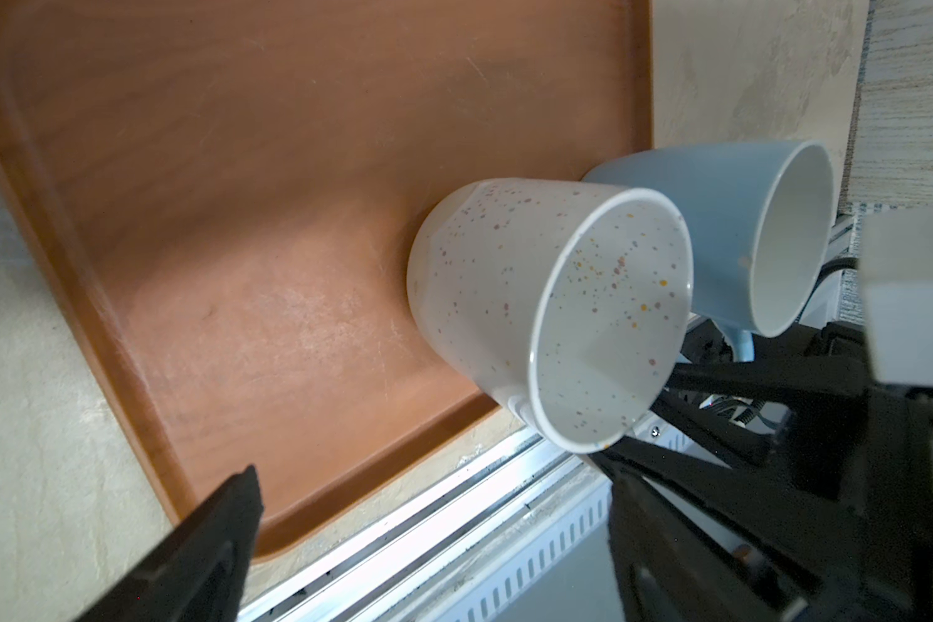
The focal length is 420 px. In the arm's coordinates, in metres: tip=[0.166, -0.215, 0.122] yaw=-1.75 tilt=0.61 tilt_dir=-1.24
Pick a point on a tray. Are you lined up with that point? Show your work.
Tray: at (232, 105)
Spot straight below the gripper: (298, 343)
Offset right in the picture ≈ -0.019 m
Offset up in the picture ≈ 0.091 m
Picture right, in the arm's axes = (cos(yaw), sin(yaw)) = (cos(-1.75), sin(-1.75)) = (-0.178, -0.984)
Picture up, in the arm's axes = (-sin(yaw), cos(yaw)) = (0.984, -0.178)
Move = offset right · picture right + offset up · picture up = -0.019 · (-0.178, -0.984) + 0.091 · (0.984, -0.178) = (0.093, 0.002) m
Target = tip + move = (0.166, -0.215) + (0.093, 0.002) = (0.259, -0.213) m
Distance to move = √(0.093² + 0.002²) = 0.093 m
Lined up (within 0.02 m)? 0.093 ≥ 0.02, so no
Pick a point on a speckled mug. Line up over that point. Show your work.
Speckled mug: at (550, 274)
Spot straight below the gripper: (298, 343)
Offset right in the picture ≈ 0.055 m
Offset up in the picture ≈ 0.039 m
Picture right, in the arm's axes = (cos(yaw), sin(yaw)) = (cos(-1.75), sin(-1.75)) = (-0.178, -0.984)
Picture up, in the arm's axes = (-sin(yaw), cos(yaw)) = (0.984, -0.178)
Move = offset right · picture right + offset up · picture up = 0.055 · (-0.178, -0.984) + 0.039 · (0.984, -0.178) = (0.029, -0.061) m
Target = tip + move = (0.166, -0.215) + (0.029, -0.061) = (0.195, -0.276) m
Distance to move = √(0.029² + (-0.061)²) = 0.068 m
Already lined up (within 0.02 m)? 0.068 ≥ 0.02, so no
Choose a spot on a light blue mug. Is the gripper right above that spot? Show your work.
Light blue mug: at (750, 193)
Spot straight below the gripper: (298, 343)
Offset right in the picture ≈ 0.162 m
Offset up in the picture ≈ 0.061 m
Picture right, in the arm's axes = (cos(yaw), sin(yaw)) = (cos(-1.75), sin(-1.75)) = (-0.178, -0.984)
Picture up, in the arm's axes = (-sin(yaw), cos(yaw)) = (0.984, -0.178)
Move = offset right · picture right + offset up · picture up = 0.162 · (-0.178, -0.984) + 0.061 · (0.984, -0.178) = (0.031, -0.170) m
Target = tip + move = (0.166, -0.215) + (0.031, -0.170) = (0.197, -0.385) m
Distance to move = √(0.031² + (-0.170)²) = 0.173 m
Lined up (within 0.02 m)? 0.173 ≥ 0.02, so no
